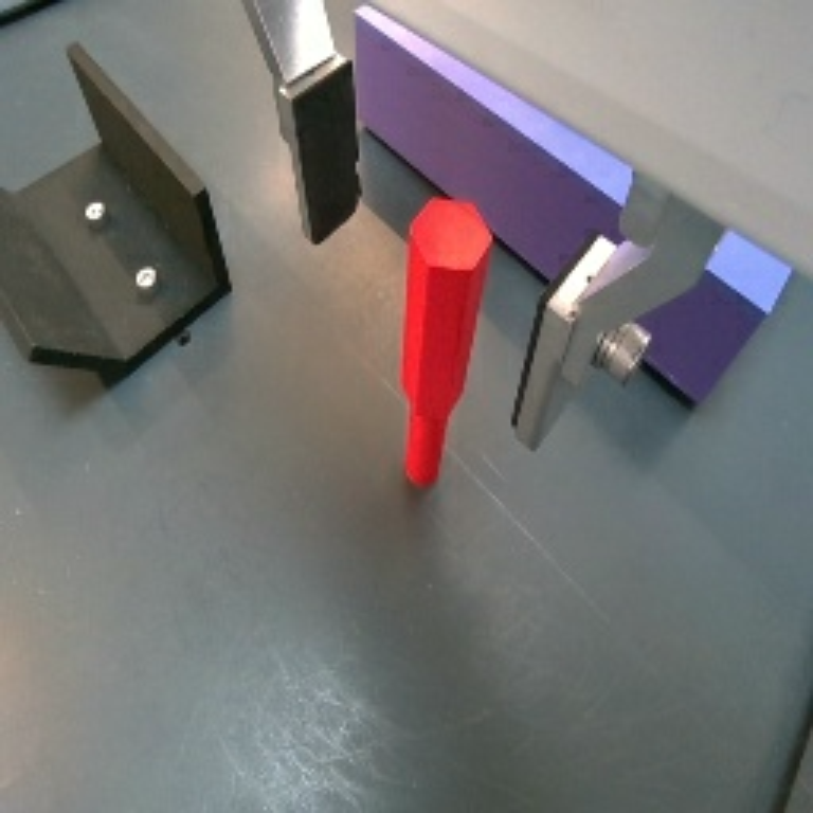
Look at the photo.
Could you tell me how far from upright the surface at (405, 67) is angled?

0 degrees.

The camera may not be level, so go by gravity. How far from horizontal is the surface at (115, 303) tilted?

1 degree.

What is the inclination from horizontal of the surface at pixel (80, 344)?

50 degrees.

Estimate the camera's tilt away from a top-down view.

33 degrees.

